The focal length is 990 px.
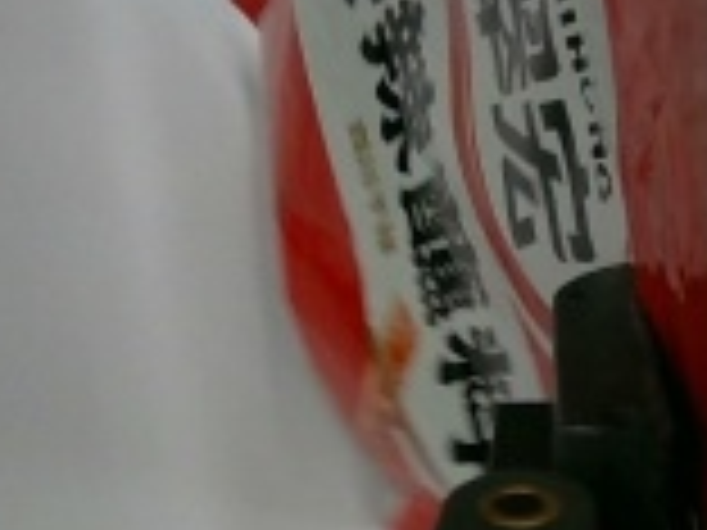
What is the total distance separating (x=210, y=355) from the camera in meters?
0.27

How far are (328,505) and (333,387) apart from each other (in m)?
0.03

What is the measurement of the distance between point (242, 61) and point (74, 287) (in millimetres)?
76

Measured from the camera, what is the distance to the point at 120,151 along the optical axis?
0.921ft

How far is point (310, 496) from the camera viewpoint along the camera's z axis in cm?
25.6

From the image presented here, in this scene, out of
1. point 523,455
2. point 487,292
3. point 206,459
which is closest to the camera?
point 523,455

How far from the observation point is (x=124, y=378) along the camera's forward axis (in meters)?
0.26

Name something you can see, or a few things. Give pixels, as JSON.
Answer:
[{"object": "packet", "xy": [518, 83]}]

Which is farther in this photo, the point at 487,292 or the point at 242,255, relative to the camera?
the point at 242,255

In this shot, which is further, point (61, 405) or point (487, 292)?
point (61, 405)

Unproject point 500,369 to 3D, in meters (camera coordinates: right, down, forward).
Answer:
(0.022, 0.016, 0.148)

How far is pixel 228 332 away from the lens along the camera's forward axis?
26.7cm

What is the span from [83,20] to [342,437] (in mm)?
134

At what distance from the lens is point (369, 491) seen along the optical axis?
256 millimetres

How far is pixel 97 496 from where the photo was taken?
0.26m

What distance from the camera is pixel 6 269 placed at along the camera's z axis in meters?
0.27

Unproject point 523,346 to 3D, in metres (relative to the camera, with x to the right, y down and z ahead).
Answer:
(0.024, 0.011, 0.135)

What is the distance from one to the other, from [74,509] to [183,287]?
60mm
